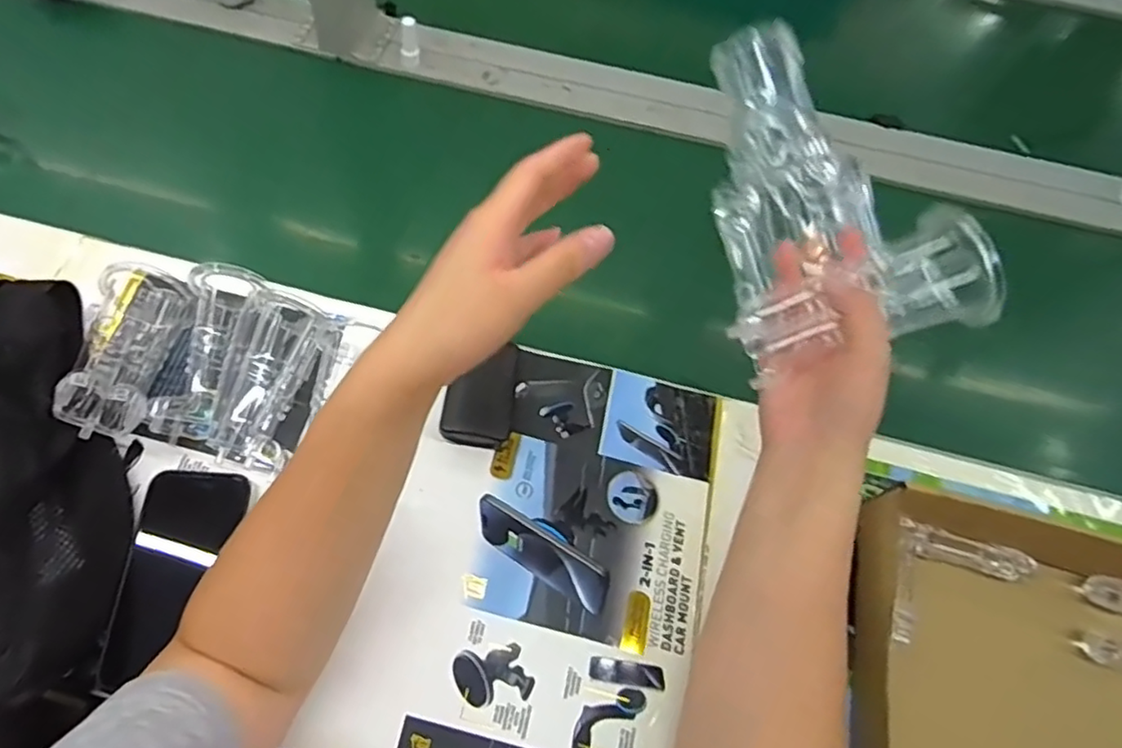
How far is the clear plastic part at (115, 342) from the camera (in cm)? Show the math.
Edges: (154, 268), (86, 437)
Physical size ≈ 13.6 cm
Size in pixels = sqrt((154 - 86)^2 + (437 - 268)^2) = 182 px
Focal length ≈ 630 px
Depth = focal length * physical size / size in pixels = 630 * 13.6 / 182 = 47.1 cm
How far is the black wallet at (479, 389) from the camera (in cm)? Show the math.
Edges: (498, 350), (497, 448)
Physical size ≈ 8.0 cm
Size in pixels = sqrt((498 - 497)^2 + (448 - 350)^2) = 98 px
Depth = focal length * physical size / size in pixels = 630 * 8.0 / 98 = 51.4 cm
